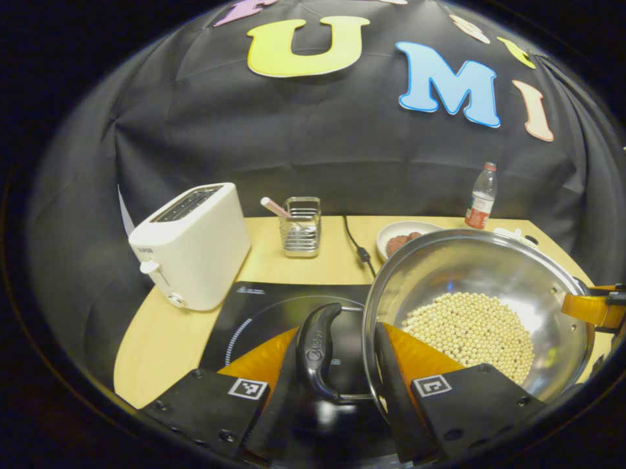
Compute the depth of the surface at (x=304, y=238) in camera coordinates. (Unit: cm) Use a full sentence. The depth of the surface at (x=304, y=238) is 42.7 cm.
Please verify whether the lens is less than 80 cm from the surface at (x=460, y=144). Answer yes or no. Yes.
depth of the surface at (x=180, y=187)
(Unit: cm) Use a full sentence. Relative to the camera, the surface at (x=180, y=187) sits at a depth of 54.2 cm.
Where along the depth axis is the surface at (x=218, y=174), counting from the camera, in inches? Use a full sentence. The surface at (x=218, y=174) appears at a camera distance of 20.6 in.
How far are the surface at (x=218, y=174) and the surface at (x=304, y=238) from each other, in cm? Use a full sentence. As the crow flies, the surface at (x=218, y=174) to the surface at (x=304, y=238) is 33.2 cm.
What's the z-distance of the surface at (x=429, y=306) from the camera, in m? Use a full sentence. From the lens, the surface at (x=429, y=306) is about 0.183 m away.
